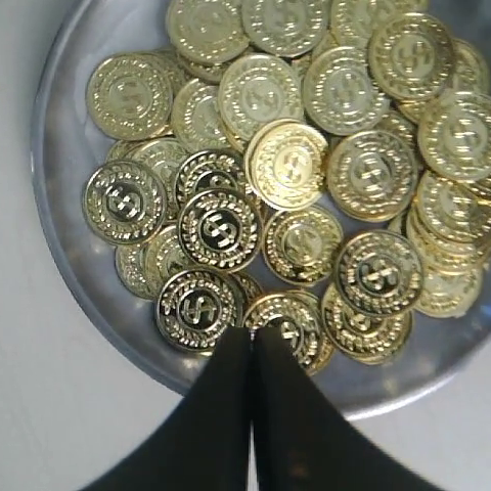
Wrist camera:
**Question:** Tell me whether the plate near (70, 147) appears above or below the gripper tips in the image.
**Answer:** In the image, the plate near (70, 147) is above the gripper tips.

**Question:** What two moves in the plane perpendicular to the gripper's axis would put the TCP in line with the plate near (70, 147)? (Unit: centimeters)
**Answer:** The alignment correction needed for the plate near (70, 147) in the gripper's frame is 7.1 cm to the left and 3.2 cm up.

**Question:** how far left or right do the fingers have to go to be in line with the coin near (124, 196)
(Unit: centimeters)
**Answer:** Roughly 4.9 cm to the left for the coin near (124, 196).

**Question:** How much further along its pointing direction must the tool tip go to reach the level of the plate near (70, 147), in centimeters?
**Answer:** Looks like 9.9 cm.

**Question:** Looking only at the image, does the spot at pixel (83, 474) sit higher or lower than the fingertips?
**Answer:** The spot at pixel (83, 474) is lower in the image.

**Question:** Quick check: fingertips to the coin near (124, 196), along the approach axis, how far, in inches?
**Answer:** 3.6 in.

